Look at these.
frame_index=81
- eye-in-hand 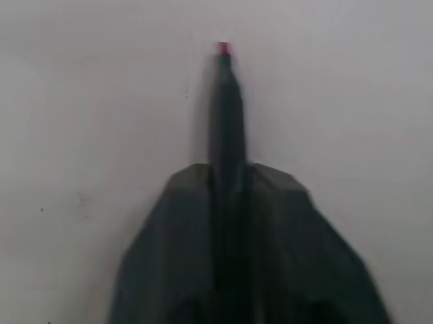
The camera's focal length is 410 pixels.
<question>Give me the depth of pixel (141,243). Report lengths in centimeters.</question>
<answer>about 7.1 centimeters</answer>
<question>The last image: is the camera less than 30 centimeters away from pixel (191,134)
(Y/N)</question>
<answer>Y</answer>
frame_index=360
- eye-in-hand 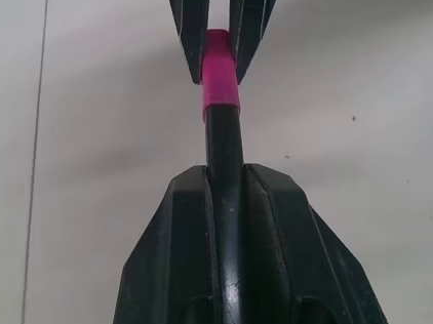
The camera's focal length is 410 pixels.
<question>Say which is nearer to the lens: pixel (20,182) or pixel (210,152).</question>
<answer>pixel (210,152)</answer>
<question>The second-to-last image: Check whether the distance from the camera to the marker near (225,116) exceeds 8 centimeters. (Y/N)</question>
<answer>Y</answer>
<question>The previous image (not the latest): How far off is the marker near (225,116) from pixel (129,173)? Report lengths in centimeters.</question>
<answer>about 2.7 centimeters</answer>
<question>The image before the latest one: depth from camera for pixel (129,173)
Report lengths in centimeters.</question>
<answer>about 9.7 centimeters</answer>
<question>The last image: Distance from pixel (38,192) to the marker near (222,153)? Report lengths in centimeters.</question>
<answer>about 19.6 centimeters</answer>
